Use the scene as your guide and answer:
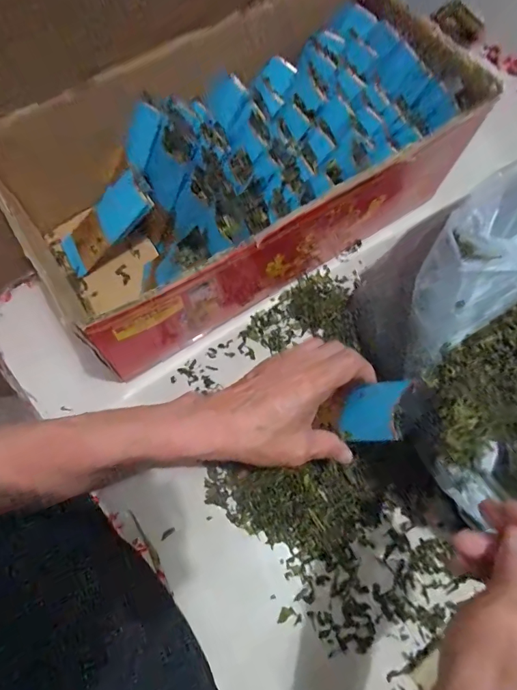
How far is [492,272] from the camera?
0.333 m

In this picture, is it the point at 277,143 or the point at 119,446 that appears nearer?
the point at 119,446

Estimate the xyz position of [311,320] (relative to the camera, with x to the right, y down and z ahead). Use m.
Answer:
(0.059, -0.026, 0.466)

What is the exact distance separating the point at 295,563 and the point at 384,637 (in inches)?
3.86

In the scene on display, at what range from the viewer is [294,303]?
1.566 feet

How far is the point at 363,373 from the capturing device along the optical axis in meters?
0.337

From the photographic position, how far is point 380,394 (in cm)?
33.9

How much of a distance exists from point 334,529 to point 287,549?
50mm

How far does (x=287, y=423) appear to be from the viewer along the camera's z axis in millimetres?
298

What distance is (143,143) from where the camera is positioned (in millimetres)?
405

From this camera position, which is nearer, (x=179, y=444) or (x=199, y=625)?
(x=179, y=444)

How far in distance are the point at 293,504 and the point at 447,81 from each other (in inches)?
17.89

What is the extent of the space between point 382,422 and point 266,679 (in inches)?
9.78

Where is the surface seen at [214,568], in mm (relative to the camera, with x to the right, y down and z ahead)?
(-42, 213, 371)

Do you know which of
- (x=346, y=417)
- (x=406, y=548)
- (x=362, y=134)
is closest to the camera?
(x=346, y=417)

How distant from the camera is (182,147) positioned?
413mm

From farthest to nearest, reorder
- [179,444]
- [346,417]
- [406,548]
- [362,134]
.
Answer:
[362,134] → [406,548] → [346,417] → [179,444]

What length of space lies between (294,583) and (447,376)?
23.2 cm

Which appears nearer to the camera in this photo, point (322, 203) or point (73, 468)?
point (73, 468)

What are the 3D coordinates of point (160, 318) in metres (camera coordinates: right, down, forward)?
(-0.086, -0.022, 0.346)

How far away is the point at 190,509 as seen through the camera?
38.5 cm

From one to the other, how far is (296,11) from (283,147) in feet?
0.618

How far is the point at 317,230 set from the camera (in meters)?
0.398
